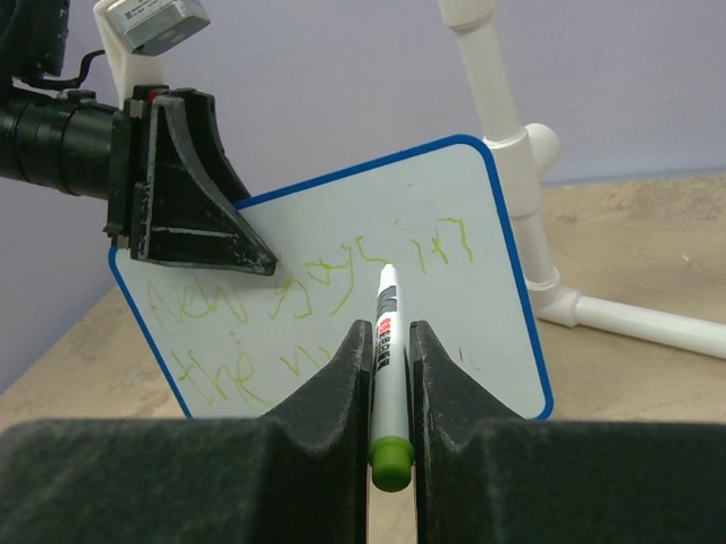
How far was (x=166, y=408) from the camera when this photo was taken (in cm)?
55.0

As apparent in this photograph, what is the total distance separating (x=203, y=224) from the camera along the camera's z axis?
1.024ft

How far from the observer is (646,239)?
479mm

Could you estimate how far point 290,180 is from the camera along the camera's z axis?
83.5 centimetres

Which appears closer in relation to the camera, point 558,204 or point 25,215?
point 558,204

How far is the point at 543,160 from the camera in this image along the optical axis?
14.29 inches

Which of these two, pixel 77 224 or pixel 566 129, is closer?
pixel 566 129

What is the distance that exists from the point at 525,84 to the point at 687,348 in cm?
36.1

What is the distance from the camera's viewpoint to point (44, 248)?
2.522 ft

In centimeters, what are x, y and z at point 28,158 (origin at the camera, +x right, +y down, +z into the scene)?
(-19.5, -6.7, 30.2)

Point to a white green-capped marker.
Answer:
(386, 297)

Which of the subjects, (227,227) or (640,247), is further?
(640,247)

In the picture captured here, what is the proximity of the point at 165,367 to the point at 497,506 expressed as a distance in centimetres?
38.4

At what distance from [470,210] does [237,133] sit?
1.985 ft

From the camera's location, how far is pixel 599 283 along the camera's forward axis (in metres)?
0.457

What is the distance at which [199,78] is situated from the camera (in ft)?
2.532

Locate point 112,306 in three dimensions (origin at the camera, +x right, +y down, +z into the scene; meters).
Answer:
(-0.384, 0.054, 0.784)

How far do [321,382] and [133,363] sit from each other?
616mm
